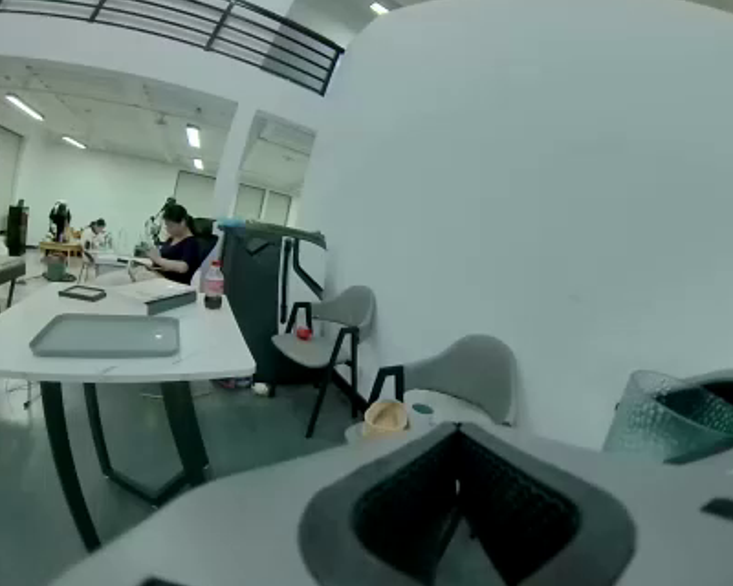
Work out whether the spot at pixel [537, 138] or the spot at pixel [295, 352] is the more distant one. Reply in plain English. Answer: The spot at pixel [295, 352].
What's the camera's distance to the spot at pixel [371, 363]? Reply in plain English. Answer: Maybe 1.69 m.
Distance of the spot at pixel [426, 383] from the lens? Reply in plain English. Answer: 1.06 m, roughly.
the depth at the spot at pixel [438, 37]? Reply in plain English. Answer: That's 1.41 m.
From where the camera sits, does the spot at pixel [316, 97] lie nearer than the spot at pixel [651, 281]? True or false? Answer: false
